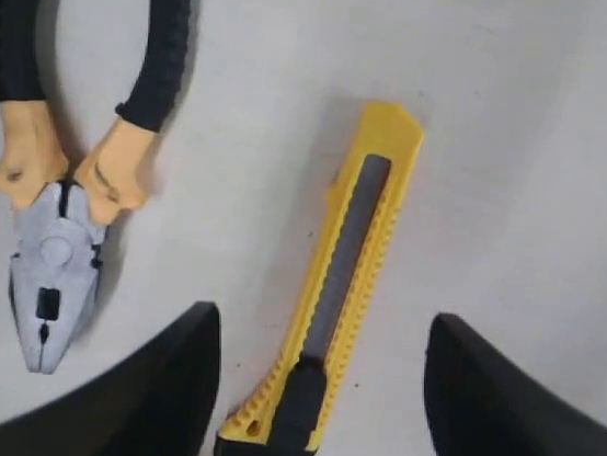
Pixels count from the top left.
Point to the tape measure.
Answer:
I don't see any tape measure in this image.
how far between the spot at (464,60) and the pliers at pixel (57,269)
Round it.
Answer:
Around 15 centimeters, point to point.
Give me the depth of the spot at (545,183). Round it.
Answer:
Around 19 centimeters.
